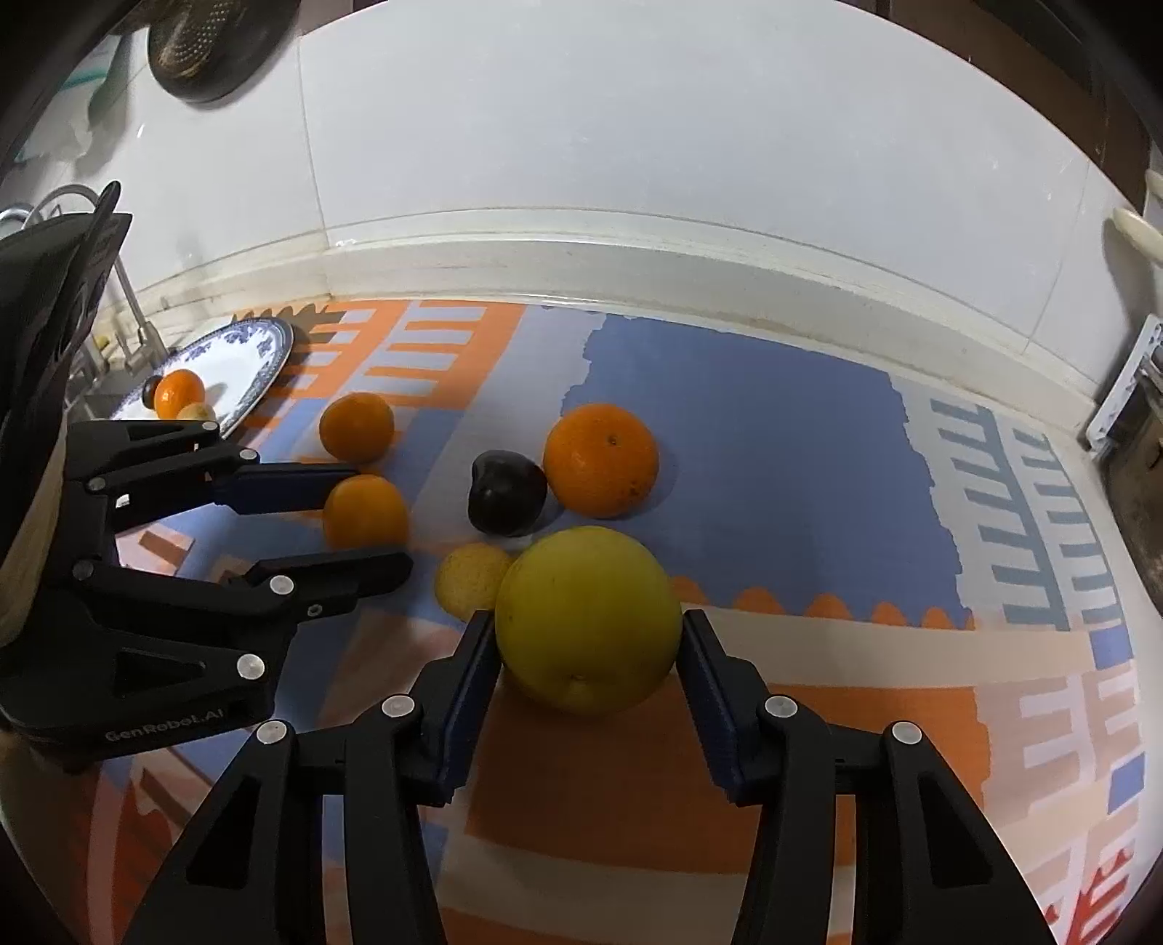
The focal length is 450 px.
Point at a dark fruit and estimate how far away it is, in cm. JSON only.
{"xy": [506, 496], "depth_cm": 14.6}
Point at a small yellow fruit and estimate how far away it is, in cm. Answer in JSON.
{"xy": [470, 576], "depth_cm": 12.4}
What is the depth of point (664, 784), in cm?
10.6
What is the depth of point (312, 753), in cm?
6.1
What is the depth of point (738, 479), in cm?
18.0
